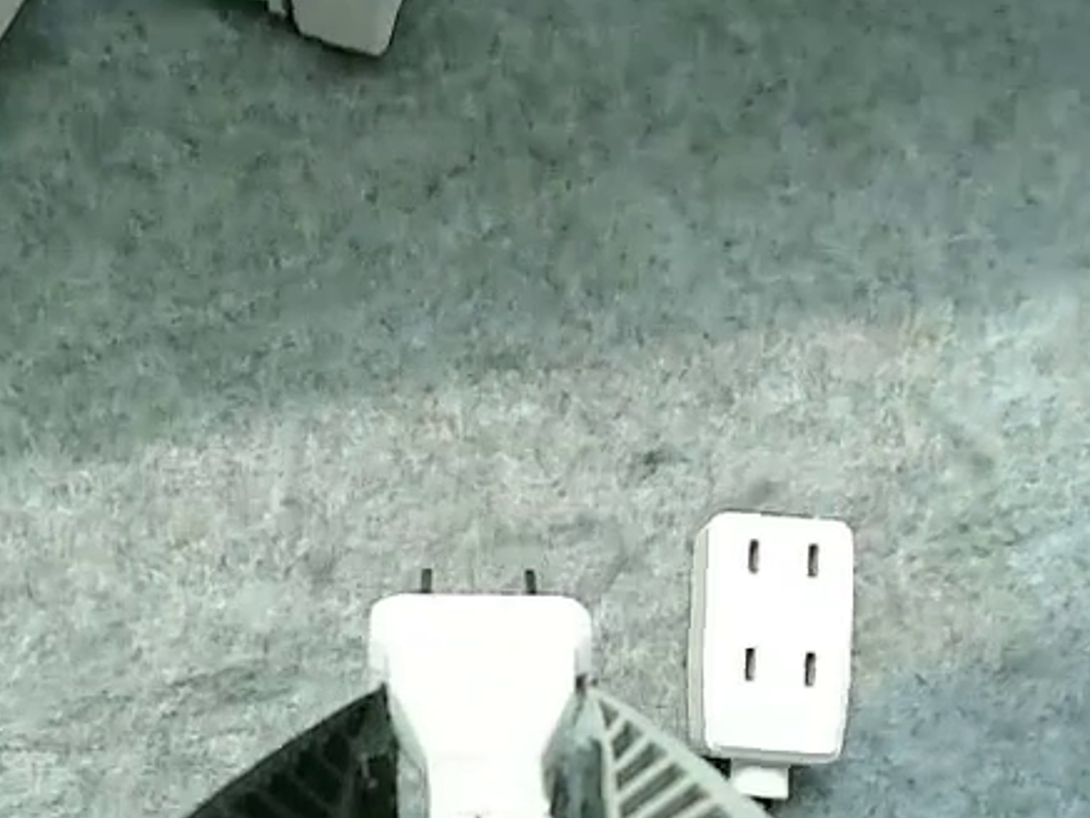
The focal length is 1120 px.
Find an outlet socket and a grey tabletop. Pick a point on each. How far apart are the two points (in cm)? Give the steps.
Outlet socket: pixel (774, 634), depth ≈ 22.4 cm
Grey tabletop: pixel (931, 270), depth ≈ 26.7 cm
Difference across the image ≈ 9.6 cm
Depth difference = 26.7 − 22.4 = 4.3 cm
Total distance = √(difference across the image² + depth difference²) = √(9.6² + 4.3²) = 10.5 cm
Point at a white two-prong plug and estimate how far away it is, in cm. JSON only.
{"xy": [475, 657], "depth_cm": 13.1}
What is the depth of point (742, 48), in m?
0.267
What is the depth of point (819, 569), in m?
0.227
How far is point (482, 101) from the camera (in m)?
0.251
